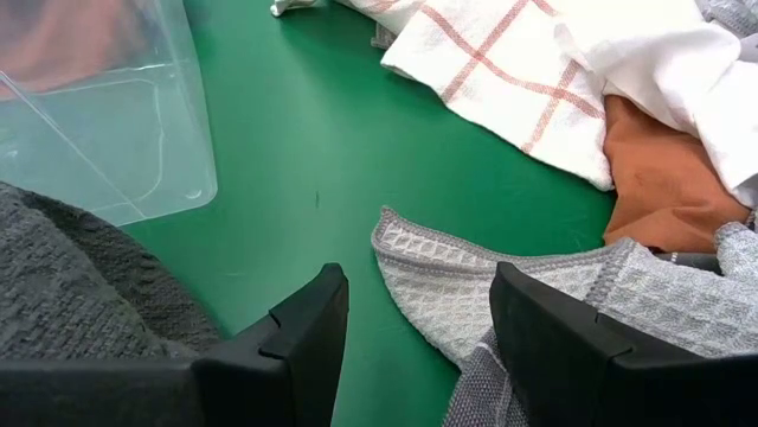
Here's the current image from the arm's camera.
Input: Please indicate whether the robot's gripper is to the left or right of the orange cloth at (675, 203) in the image.
Output: left
Input: If the gripper were moved 52 millimetres forward, would its fingertips stop short of the orange cloth at (675, 203)? Write 1 for yes and 0 for no.
Output: 1
Input: The light grey waffle towel at (691, 306) is the goal; which way does the orange cloth at (675, 203) move relative to the camera: farther or closer?
Output: closer
Input: Looking at the picture, are the fingertips to the right or to the left of the light grey waffle towel at (691, 306)?
Output: left
Input: The light grey waffle towel at (691, 306) is the goal: which vertical direction on screen gets the orange cloth at (675, 203) there?
Output: down
